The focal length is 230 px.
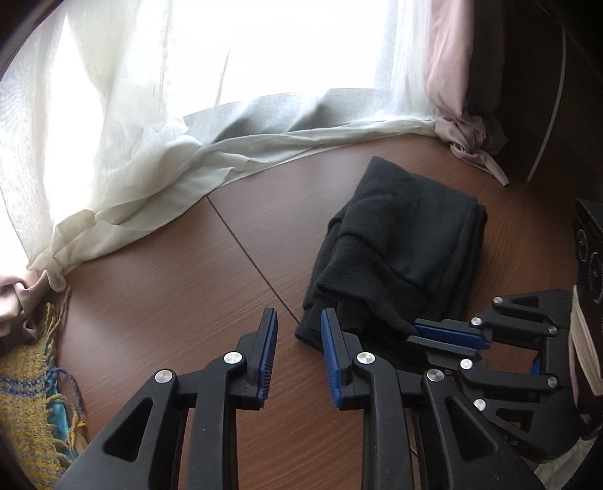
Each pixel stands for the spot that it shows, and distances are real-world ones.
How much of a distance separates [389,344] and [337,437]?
0.085m

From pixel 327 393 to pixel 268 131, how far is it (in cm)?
43.6

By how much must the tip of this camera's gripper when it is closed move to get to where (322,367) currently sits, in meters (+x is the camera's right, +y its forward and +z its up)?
(0.021, 0.044, -0.058)

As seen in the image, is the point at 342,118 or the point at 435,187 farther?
the point at 342,118

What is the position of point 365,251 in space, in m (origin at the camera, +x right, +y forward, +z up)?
(0.053, 0.175, 0.004)

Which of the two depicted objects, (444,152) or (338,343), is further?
(444,152)

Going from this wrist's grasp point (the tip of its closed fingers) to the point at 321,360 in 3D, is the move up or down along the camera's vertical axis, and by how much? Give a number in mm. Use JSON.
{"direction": "down", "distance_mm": 52}

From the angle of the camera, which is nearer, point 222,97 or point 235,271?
point 235,271

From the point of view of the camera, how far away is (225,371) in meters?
0.071

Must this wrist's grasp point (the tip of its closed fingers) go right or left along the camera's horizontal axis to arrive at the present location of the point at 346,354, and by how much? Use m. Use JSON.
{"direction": "right", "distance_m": 0.019}

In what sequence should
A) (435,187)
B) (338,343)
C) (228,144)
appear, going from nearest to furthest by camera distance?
1. (338,343)
2. (435,187)
3. (228,144)

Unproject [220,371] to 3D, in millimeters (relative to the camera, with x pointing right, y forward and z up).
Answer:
(-27, 70, -41)

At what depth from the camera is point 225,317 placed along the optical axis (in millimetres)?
204

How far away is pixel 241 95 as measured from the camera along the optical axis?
325 millimetres

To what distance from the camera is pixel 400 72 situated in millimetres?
406

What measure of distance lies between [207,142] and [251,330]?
32.8 cm

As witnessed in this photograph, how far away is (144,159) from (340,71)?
41.8 centimetres

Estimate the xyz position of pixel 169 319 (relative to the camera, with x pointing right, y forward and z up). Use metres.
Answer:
(-0.128, 0.199, -0.064)

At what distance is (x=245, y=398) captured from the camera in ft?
0.216

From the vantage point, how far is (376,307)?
5.98 inches

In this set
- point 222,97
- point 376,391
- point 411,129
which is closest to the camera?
point 376,391

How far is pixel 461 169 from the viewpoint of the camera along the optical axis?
16.80 inches

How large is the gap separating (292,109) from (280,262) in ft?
1.119

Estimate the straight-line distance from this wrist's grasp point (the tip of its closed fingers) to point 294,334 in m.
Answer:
0.061

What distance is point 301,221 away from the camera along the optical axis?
28.9 centimetres

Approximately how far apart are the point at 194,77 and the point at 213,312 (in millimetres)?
336

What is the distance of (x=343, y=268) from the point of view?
16.6 centimetres
